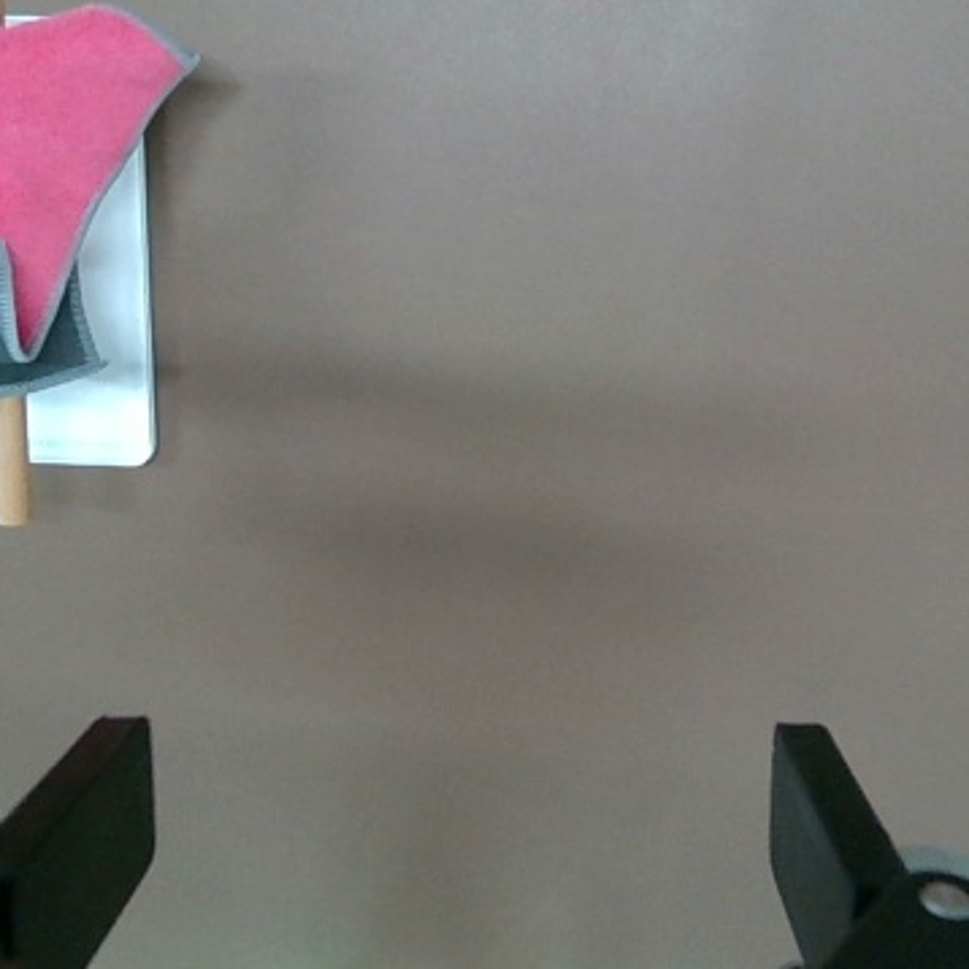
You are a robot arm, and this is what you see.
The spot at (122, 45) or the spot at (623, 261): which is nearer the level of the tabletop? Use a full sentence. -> The one that's lower is the spot at (623, 261).
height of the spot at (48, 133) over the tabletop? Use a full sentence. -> Measured up from the tabletop, the spot at (48, 133) is at 9.9 cm.
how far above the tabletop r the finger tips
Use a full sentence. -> The fingertips are 41.9 cm off the tabletop.
